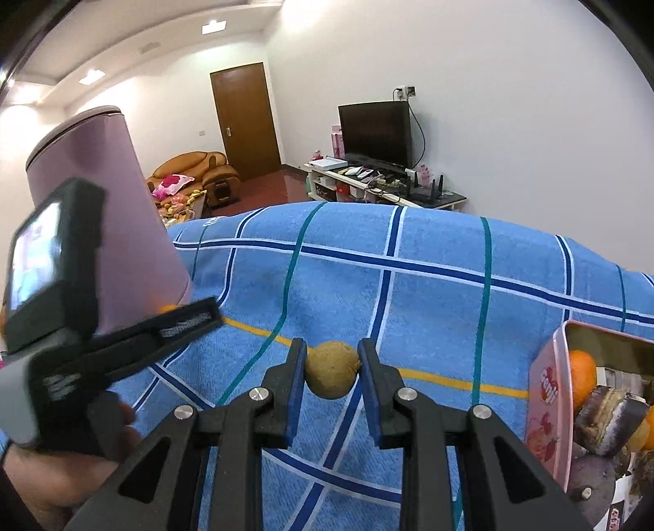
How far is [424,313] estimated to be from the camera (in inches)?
6.67

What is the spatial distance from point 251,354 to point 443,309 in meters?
0.146

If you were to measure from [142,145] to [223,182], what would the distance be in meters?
1.861

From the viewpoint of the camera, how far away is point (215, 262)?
255 mm

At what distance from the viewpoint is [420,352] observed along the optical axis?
0.159 m

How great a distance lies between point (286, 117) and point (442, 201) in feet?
10.049

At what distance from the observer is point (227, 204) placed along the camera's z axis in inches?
114.74

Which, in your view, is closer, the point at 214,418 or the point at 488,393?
the point at 214,418

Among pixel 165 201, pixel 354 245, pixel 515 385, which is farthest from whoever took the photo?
pixel 165 201

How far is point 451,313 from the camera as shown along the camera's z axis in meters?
0.163

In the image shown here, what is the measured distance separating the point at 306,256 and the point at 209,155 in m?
3.832

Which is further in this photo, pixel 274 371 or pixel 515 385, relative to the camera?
pixel 515 385

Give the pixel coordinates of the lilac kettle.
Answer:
(106, 229)

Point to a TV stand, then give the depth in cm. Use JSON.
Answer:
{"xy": [355, 182], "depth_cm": 156.7}

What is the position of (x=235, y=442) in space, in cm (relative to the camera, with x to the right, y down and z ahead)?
(-2.6, 4.5, 5.6)

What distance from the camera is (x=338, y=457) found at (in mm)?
116

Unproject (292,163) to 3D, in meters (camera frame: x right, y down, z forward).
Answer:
(-0.591, -1.875, 3.641)

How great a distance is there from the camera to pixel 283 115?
320.4 cm

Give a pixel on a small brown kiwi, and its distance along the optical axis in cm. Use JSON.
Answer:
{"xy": [332, 375], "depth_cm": 10.1}

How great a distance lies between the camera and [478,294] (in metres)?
0.159

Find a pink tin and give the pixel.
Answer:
(546, 392)
